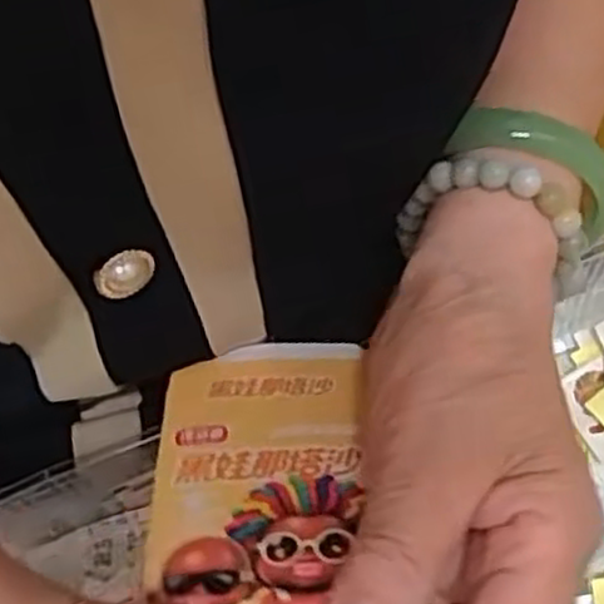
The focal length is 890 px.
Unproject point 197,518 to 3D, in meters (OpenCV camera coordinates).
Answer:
(-0.029, 0.060, 0.247)

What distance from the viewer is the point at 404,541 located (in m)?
0.211

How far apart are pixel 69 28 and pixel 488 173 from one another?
12.2cm

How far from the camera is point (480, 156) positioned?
25.9cm

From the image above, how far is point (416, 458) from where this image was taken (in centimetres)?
21.5

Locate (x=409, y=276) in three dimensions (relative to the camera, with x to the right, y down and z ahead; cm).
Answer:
(3.0, -0.7, 25.0)

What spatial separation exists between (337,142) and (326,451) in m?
0.133

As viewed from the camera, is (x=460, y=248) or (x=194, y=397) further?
(x=194, y=397)

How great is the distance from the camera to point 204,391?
0.281 metres

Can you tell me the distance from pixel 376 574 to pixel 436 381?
0.049 m

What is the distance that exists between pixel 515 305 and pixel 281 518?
0.087 meters

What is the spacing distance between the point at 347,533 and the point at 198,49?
130mm

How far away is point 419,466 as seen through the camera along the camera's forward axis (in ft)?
0.705

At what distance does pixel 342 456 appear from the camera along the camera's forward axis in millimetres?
259

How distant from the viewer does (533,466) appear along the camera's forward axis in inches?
8.35

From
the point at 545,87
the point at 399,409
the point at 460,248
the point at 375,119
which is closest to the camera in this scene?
the point at 399,409

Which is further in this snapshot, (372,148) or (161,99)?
(372,148)

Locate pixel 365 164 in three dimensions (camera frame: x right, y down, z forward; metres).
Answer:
(0.024, -0.052, 0.340)

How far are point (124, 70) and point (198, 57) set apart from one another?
17 mm

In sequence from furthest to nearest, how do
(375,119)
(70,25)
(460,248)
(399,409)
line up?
1. (375,119)
2. (460,248)
3. (399,409)
4. (70,25)

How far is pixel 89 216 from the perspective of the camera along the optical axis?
23.0cm

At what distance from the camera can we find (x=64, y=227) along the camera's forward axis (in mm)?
231

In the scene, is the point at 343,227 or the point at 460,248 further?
the point at 343,227
